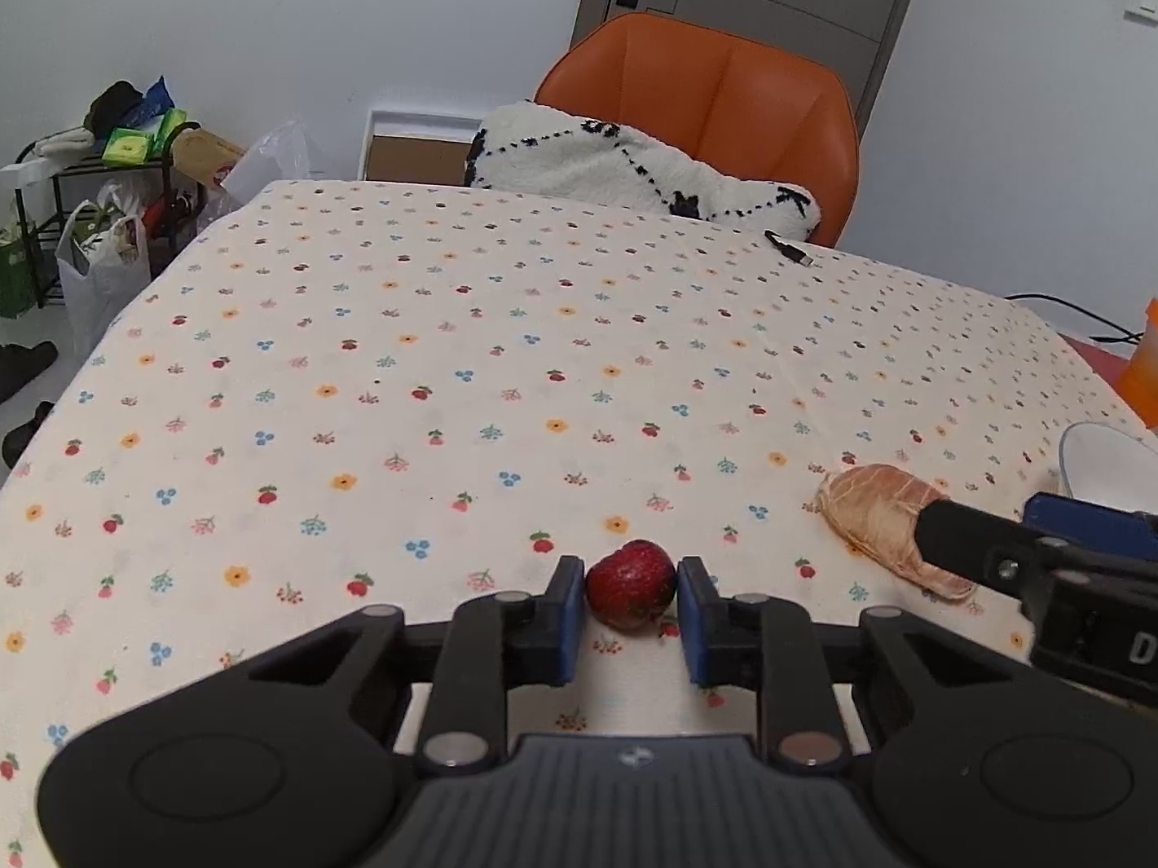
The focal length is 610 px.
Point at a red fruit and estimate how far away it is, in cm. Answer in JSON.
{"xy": [632, 583], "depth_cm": 15.0}
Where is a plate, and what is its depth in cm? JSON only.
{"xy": [1108, 466], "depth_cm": 27.0}
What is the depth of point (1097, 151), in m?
0.826
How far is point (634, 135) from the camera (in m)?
0.739
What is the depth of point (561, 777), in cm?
5.5
